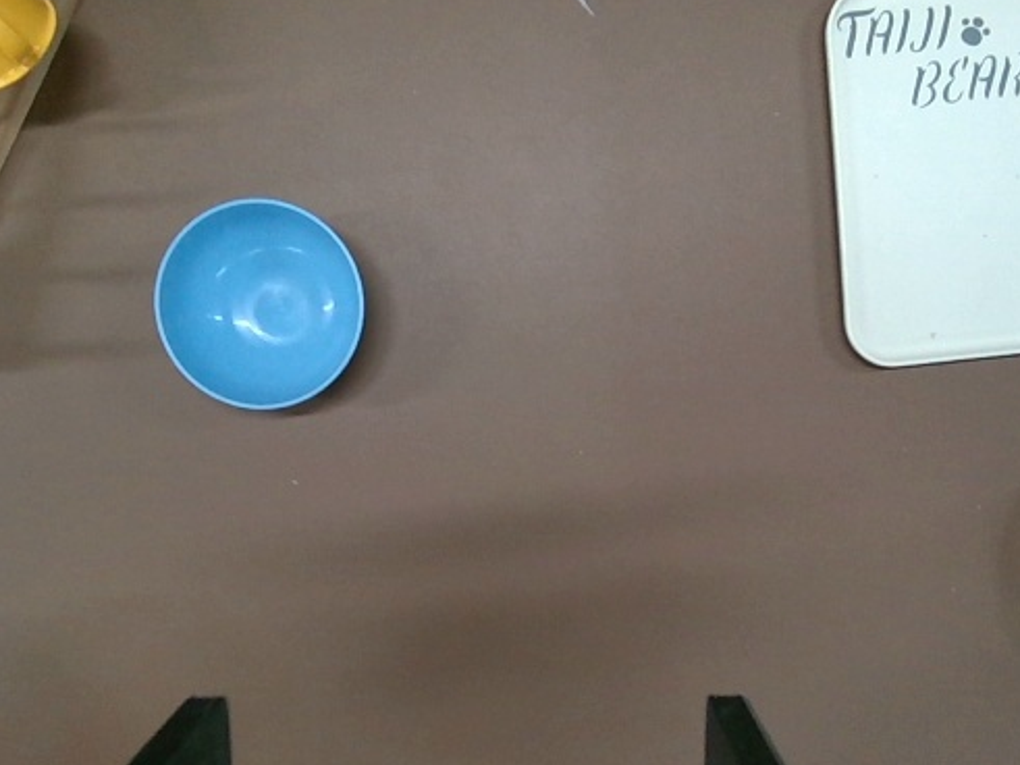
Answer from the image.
Input: Do you know how wide the blue bowl is?
Output: Close to 13.3 cm.
Input: At what distance from the camera does the white plate near <1006, 96> appear?
Output: Estimated at 55.8 cm.
